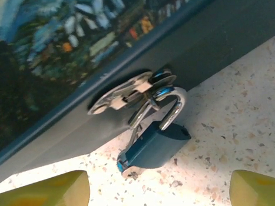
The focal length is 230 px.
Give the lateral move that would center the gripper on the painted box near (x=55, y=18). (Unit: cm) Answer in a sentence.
The lateral move that lines the hand up with the painted box near (x=55, y=18) is 2.9 cm to the left.
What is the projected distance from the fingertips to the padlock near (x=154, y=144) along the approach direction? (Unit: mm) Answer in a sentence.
Ignoring sideways offset, the padlock near (x=154, y=144) is ahead of the fingertips along the gripper's pointing direction by 16 mm.
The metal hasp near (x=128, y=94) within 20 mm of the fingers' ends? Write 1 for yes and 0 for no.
0
